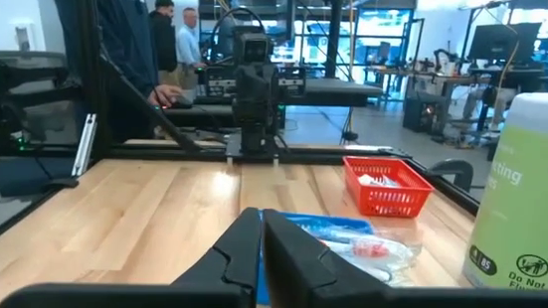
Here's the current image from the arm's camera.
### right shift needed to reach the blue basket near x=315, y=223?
Yes

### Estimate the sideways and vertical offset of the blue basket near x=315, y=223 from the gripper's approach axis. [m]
Right by 0.084 m, down by 0.144 m

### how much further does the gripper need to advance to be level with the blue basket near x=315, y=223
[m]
0.238 m

